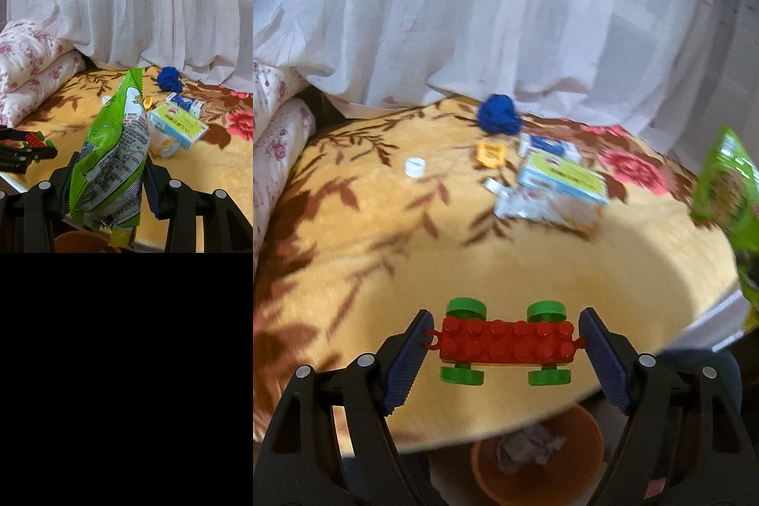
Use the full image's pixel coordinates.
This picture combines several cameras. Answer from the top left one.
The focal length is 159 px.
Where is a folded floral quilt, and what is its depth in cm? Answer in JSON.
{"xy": [19, 74], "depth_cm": 42.4}
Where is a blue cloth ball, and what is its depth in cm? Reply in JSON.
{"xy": [170, 79], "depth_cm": 51.0}
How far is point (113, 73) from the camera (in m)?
0.739
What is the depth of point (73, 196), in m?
0.078
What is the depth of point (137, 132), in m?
0.101
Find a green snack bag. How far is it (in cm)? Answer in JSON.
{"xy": [117, 143], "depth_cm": 9.3}
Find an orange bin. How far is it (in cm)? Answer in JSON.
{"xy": [68, 244], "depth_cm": 38.5}
